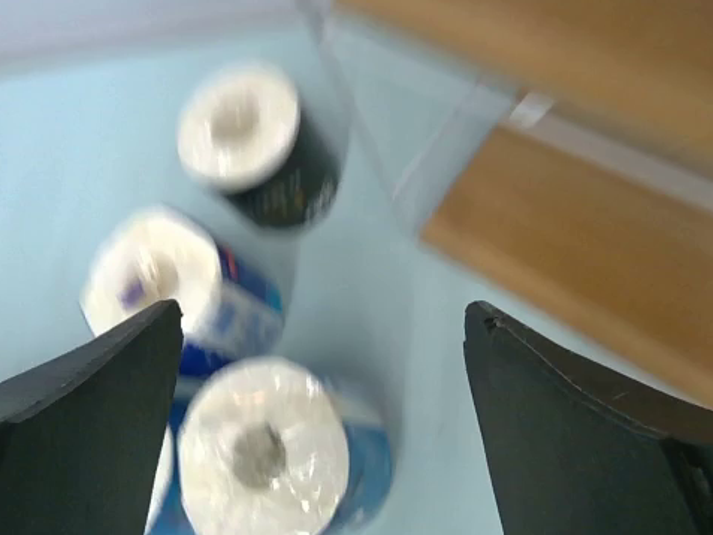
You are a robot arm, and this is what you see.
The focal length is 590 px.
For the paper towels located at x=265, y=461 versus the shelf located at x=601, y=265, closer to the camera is the paper towels.
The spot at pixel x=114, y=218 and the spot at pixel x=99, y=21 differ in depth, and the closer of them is the spot at pixel x=114, y=218.
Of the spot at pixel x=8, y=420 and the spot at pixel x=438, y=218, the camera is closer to the spot at pixel x=8, y=420.
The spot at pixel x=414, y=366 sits 423mm from the camera.
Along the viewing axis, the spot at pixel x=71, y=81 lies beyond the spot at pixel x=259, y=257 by 133mm.
